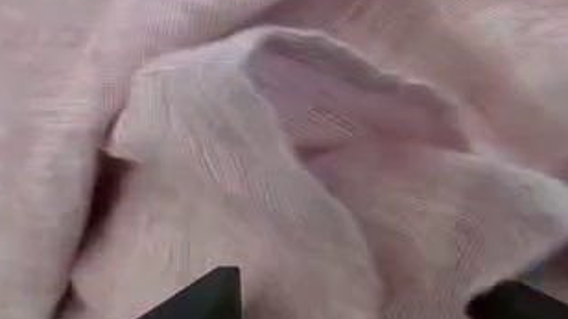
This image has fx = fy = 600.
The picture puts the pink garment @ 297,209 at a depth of 0.111 metres.
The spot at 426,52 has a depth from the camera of 0.136 metres.
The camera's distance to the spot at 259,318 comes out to 0.115 metres.
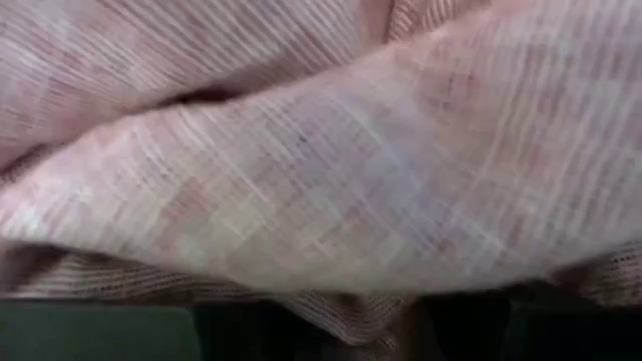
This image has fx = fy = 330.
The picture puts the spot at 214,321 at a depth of 0.042 metres.
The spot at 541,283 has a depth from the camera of 0.064 metres.
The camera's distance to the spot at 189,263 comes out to 0.058 metres.
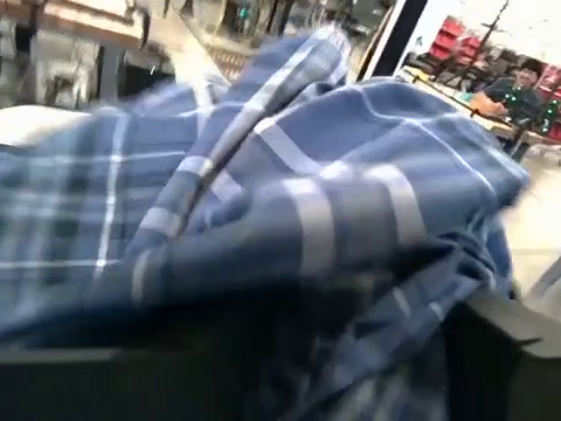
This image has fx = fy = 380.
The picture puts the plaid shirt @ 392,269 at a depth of 0.075 metres.
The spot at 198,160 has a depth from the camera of 0.088 metres.
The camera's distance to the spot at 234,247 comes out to 0.066 metres.
